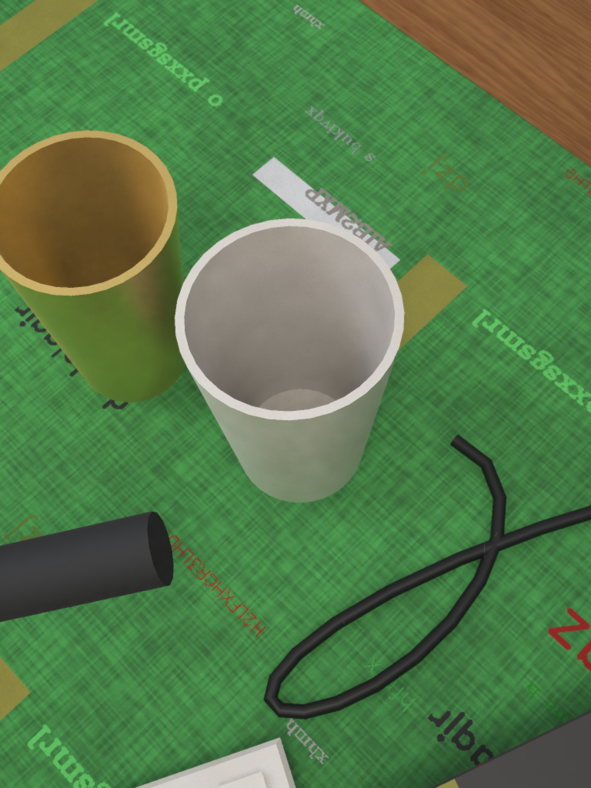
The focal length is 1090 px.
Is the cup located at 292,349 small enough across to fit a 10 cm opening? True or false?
true
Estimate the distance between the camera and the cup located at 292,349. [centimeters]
Around 42.9 cm.
